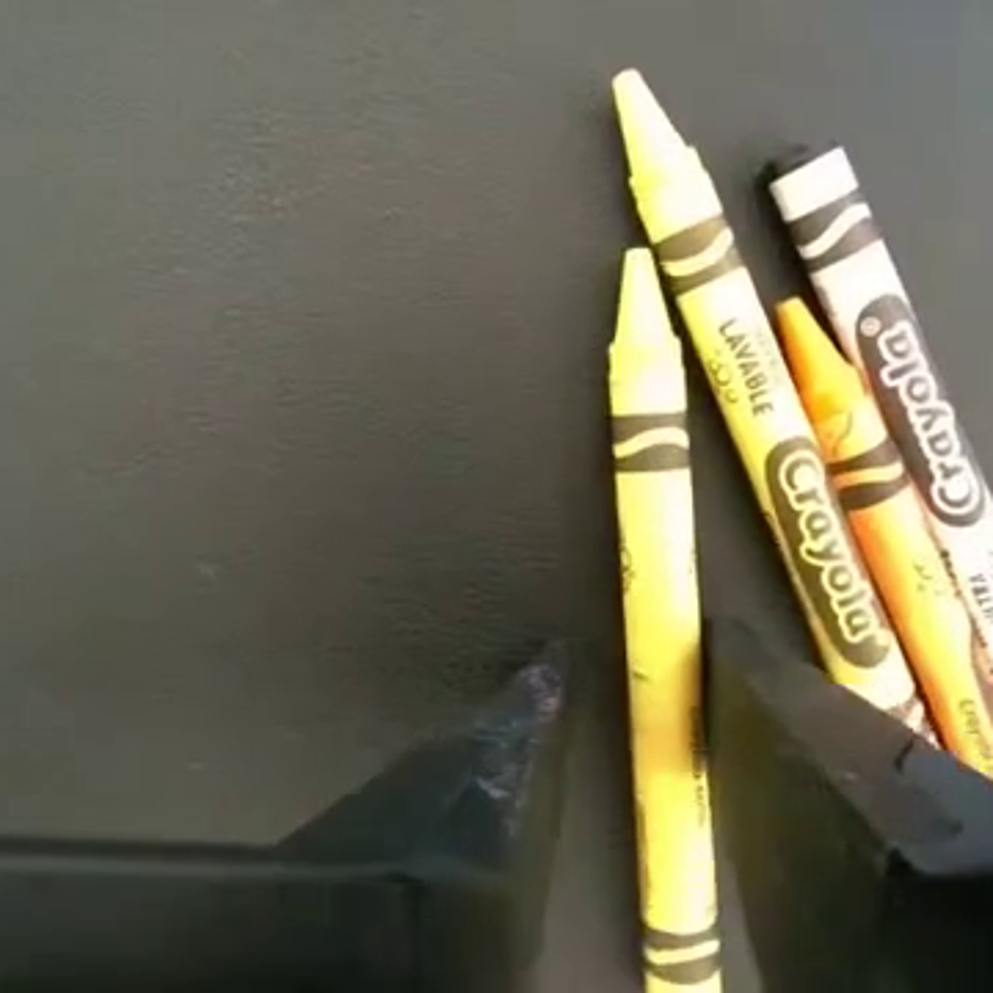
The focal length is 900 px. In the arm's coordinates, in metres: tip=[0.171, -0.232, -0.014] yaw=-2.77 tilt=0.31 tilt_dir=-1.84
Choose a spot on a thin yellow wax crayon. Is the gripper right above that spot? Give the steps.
Thin yellow wax crayon: pixel (655, 608)
Spot straight below the gripper: (606, 660)
Error right in the picture ≈ 0.003 m
Error up in the picture ≈ 0.008 m
Picture right, in the arm's axes = (cos(yaw), sin(yaw)) = (cos(-2.77), sin(-2.77)) = (-0.932, -0.363)
Picture up, in the arm's axes = (-sin(yaw), cos(yaw)) = (0.363, -0.932)
Move = error right * picture right + error up * picture up = 0.003 * (-0.932, -0.363) + 0.008 * (0.363, -0.932) = (0.000, -0.009) m
New position = tip + move = (0.171, -0.232) + (0.000, -0.009) = (0.171, -0.241) m
Length of the move = sqrt(0.000^2 + (-0.009)^2) = 0.009 m
Lined up (within 0.02 m)? 0.009 < 0.02, so yes
